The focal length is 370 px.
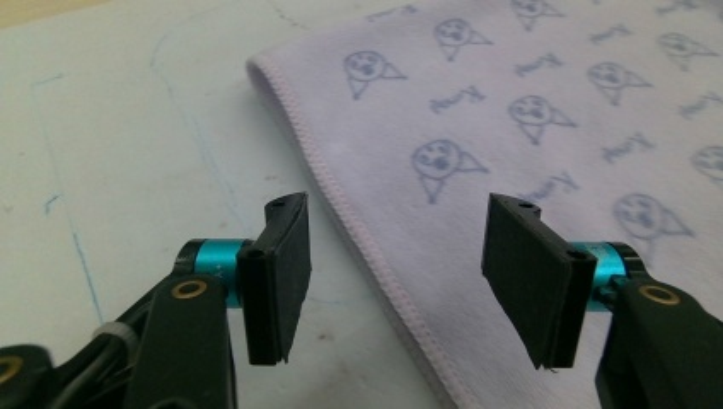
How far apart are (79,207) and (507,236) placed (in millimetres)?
153

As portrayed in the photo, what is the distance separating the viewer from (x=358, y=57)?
0.181m

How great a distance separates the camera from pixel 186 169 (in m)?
0.152

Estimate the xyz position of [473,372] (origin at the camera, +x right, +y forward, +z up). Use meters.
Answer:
(0.036, 0.121, -0.055)

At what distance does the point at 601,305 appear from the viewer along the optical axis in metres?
0.075

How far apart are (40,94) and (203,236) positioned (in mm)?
110

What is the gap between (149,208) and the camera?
142 millimetres

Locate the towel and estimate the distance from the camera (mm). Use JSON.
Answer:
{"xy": [260, 69], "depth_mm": 167}

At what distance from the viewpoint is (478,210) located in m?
0.150

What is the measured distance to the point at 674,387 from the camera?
0.050m

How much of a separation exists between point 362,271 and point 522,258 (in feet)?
0.211

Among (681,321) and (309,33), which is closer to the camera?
(681,321)

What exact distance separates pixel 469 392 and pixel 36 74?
0.229 meters

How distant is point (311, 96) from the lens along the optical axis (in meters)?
0.166

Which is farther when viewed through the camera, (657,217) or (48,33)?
(48,33)

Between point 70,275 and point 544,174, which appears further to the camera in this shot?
point 544,174

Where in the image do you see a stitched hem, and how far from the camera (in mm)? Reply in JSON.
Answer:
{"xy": [358, 230], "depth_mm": 142}

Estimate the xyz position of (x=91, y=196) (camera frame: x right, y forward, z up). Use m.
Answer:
(-0.105, 0.143, 0.003)

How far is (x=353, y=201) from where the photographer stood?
14.7 cm
